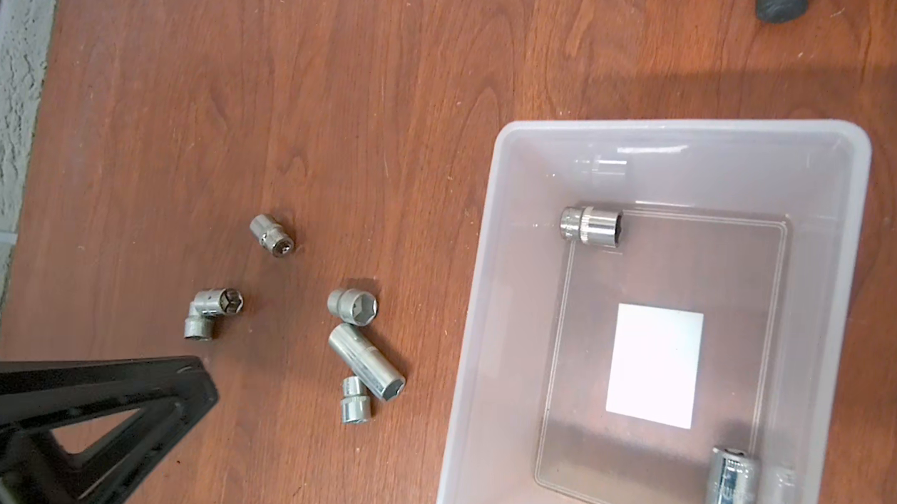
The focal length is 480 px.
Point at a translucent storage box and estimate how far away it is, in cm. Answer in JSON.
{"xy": [644, 352], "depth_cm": 20.9}
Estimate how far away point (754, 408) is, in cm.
18.9
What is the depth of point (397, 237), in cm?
27.7
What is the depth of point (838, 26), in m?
0.192
